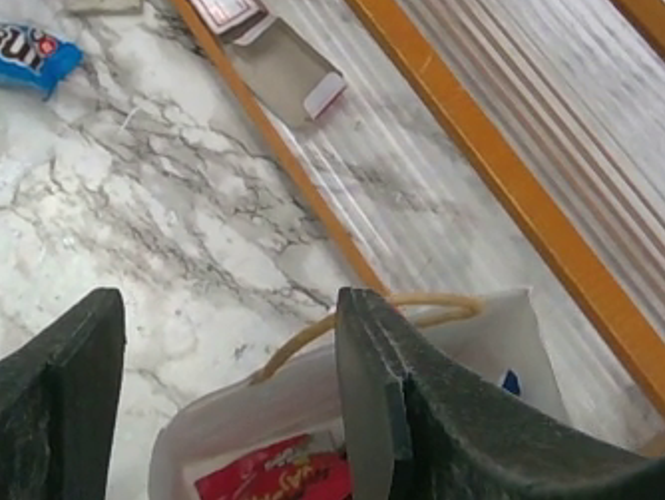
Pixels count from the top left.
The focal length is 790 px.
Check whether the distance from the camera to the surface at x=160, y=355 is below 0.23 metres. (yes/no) no
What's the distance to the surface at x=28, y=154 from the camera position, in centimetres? 51.0 centimetres
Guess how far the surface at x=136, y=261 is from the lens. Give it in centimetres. 49.7 centimetres
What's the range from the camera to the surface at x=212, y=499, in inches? 17.8 inches
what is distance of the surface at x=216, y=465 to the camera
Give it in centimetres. 46.3 centimetres
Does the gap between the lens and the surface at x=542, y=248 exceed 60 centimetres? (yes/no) no
